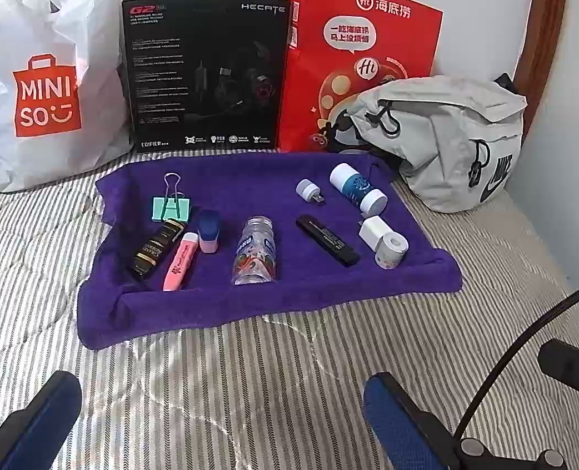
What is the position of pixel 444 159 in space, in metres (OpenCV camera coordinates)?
(0.210, -0.104, 0.419)

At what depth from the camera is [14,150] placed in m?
0.320

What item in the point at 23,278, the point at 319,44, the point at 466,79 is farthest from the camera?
the point at 466,79

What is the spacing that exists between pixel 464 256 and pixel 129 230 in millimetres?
415

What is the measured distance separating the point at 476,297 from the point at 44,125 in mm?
559

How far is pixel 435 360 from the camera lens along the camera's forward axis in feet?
0.985

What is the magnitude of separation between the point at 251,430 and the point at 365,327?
146 millimetres

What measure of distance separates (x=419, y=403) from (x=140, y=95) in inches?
19.03

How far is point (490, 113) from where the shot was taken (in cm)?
46.9

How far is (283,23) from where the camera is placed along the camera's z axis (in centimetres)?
38.5

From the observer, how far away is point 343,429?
24.0 centimetres

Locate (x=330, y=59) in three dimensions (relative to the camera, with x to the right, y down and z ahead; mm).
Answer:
(64, -237, 416)

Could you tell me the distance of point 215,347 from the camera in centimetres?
27.4

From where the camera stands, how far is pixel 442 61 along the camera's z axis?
22.06 inches

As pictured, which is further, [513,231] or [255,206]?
[513,231]

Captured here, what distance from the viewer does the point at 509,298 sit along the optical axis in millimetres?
384

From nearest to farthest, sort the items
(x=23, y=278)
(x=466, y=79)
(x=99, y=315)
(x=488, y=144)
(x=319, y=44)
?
(x=99, y=315), (x=23, y=278), (x=319, y=44), (x=488, y=144), (x=466, y=79)

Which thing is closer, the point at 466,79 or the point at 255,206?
the point at 255,206

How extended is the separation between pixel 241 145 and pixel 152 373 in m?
0.360

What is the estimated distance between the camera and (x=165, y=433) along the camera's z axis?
0.697ft

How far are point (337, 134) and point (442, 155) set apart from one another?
6.32 inches

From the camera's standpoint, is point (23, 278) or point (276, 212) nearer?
point (23, 278)

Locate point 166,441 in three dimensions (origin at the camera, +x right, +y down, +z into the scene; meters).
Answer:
(-0.086, 0.153, 0.208)
